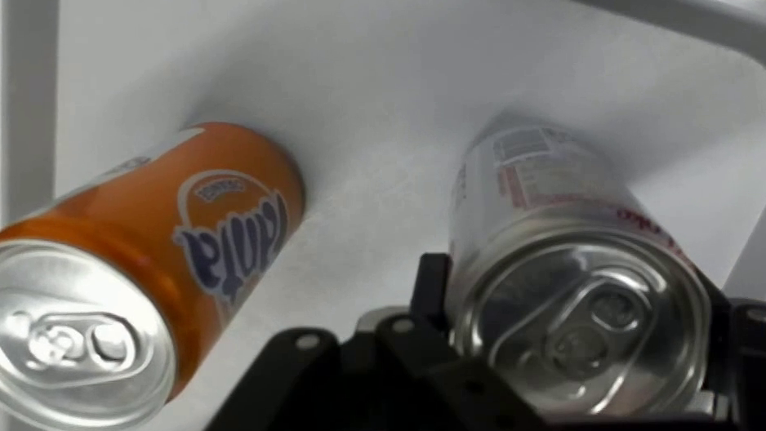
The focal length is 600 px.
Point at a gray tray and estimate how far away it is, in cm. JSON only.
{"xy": [334, 39], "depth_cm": 21.0}
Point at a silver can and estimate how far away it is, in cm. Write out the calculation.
Location: (577, 302)
Opposite edges: (454, 265), (698, 278)
Apparent size = sqrt((698 - 454)**2 + (278 - 265)**2) = 244 px
Actual size ~ 5.4 cm
Distance = focal length * actual size / apparent size = 600 * 5.4 / 244 = 13.3 cm
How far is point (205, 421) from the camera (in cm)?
28.0
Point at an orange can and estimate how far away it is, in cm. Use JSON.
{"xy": [98, 294], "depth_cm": 13.4}
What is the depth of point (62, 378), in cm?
14.3
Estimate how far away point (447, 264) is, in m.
0.16
